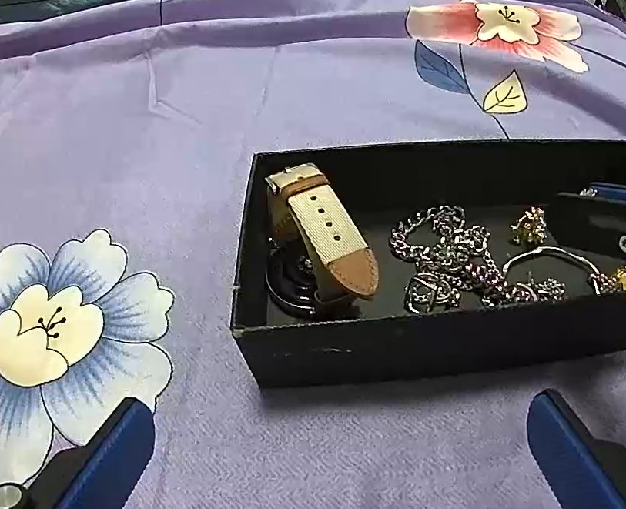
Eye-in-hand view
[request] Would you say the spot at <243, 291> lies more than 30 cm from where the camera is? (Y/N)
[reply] N
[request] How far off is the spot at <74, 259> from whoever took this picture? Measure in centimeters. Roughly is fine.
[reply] About 23 cm.
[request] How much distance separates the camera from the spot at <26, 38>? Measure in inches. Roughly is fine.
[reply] Roughly 16 in from the viewpoint.
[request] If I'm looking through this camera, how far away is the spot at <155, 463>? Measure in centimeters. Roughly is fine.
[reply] Around 16 cm.
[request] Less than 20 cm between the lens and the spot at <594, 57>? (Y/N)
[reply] N
